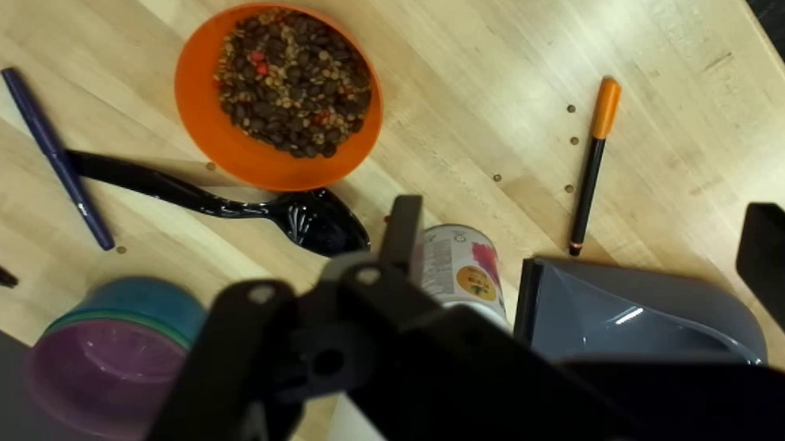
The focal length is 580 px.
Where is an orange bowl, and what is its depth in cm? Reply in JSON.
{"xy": [264, 166], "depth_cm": 39.1}
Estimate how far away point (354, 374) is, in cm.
11.4
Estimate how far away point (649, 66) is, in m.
0.40
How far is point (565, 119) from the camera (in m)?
0.41
